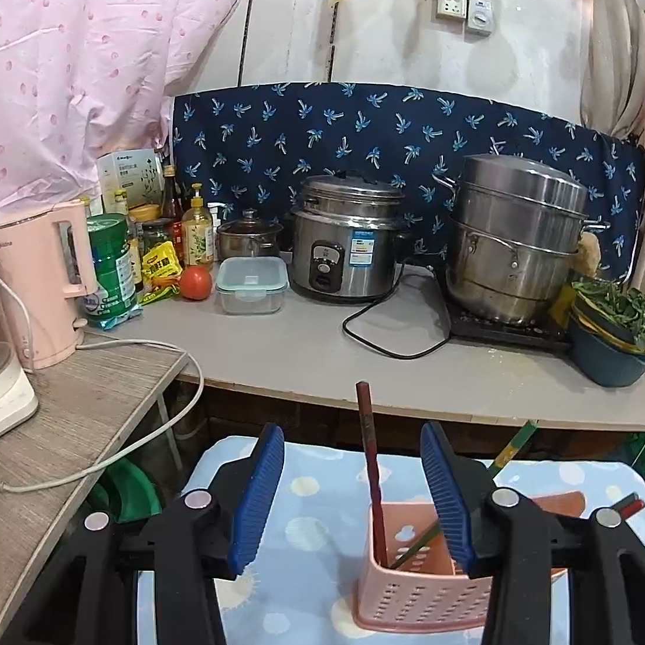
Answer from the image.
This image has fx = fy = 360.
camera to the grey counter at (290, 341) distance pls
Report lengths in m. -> approx. 0.640 m
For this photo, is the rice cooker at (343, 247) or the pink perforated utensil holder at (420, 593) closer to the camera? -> the pink perforated utensil holder
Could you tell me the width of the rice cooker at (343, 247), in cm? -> approx. 22.8 cm
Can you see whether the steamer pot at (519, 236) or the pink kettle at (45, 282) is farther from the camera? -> the steamer pot
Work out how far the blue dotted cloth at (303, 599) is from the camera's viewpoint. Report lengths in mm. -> approx. 283 mm
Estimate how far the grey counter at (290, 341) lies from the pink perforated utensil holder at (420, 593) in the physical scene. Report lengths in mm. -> approx. 492 mm
